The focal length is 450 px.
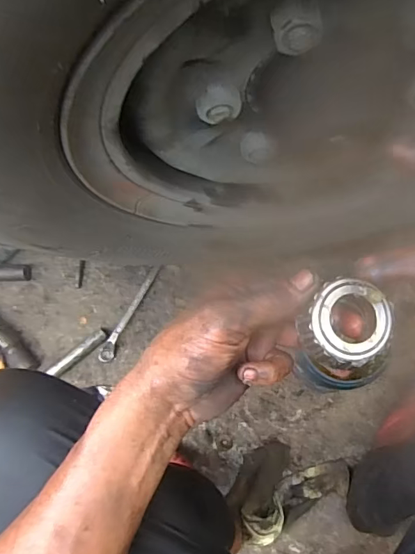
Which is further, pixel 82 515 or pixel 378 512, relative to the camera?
pixel 378 512

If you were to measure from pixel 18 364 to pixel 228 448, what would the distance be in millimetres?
362

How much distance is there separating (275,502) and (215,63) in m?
0.595

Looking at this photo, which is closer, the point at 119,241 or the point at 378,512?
the point at 119,241

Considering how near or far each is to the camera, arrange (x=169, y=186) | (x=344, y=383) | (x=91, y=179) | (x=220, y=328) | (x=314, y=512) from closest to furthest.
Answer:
(x=220, y=328)
(x=91, y=179)
(x=169, y=186)
(x=344, y=383)
(x=314, y=512)

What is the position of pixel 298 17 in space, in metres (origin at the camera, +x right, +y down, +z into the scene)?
(0.059, -0.159, 0.297)

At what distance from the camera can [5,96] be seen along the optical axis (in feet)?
0.835

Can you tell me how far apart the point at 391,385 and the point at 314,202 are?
350 mm

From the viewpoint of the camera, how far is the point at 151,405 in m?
0.267

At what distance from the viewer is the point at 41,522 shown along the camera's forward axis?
10.17 inches

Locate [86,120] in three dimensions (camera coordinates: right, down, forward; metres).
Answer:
(-0.078, -0.102, 0.332)

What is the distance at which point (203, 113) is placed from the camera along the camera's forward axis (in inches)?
15.07

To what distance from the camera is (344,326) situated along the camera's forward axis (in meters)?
0.275

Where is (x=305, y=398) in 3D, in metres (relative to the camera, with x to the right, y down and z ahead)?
(0.163, 0.200, 0.707)

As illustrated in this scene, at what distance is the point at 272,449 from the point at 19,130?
0.556m

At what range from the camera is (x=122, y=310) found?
30.62 inches

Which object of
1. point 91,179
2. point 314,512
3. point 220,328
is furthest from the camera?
point 314,512

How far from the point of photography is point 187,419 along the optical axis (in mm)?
283

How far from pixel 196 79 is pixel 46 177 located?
137mm

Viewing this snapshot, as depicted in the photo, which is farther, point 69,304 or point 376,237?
point 69,304

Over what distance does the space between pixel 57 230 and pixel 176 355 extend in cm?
22.9

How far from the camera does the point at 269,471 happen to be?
2.193ft

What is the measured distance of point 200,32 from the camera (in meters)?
0.294
